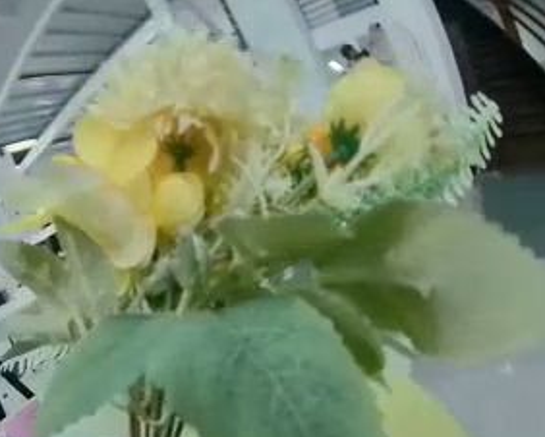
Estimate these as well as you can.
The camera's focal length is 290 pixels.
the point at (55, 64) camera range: 1.30 m
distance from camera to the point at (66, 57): 1.31 m
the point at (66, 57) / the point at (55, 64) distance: 0.08 m
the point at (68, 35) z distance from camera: 1.16 m
